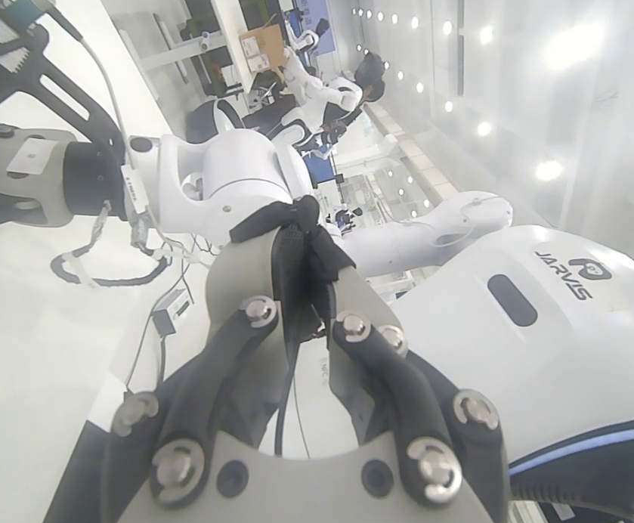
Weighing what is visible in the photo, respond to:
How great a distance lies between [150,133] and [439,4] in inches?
249.61

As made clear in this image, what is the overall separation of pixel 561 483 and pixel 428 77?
22.755 feet

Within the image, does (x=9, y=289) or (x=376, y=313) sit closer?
(x=376, y=313)

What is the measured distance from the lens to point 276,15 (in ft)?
7.829

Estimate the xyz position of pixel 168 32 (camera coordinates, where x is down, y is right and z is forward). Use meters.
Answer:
(-1.643, -1.060, 2.285)

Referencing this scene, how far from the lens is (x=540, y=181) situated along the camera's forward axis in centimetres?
457.4

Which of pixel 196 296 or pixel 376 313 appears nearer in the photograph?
pixel 376 313

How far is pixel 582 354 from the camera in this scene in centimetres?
30.3

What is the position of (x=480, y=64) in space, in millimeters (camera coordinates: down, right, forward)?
(-2933, 2416, 4822)

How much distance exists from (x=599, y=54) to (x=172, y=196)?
190.89 inches

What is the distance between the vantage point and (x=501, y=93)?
15.255 ft

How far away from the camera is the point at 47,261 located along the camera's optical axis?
0.371m

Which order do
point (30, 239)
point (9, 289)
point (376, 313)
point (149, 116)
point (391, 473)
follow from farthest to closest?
1. point (149, 116)
2. point (30, 239)
3. point (9, 289)
4. point (376, 313)
5. point (391, 473)

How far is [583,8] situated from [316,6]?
3929 mm

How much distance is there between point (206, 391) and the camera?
0.075 metres

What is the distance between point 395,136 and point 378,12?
2.299 m

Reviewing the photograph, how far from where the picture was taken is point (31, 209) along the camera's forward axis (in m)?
0.231

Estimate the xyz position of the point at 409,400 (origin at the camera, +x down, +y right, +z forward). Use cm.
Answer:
(2.9, 1.9, 7.4)

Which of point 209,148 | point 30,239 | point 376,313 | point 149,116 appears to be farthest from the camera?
point 149,116

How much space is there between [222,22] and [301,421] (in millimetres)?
1982

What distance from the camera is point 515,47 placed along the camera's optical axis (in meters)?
4.193

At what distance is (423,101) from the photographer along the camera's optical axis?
6.265 m

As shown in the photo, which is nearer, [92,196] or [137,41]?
[92,196]
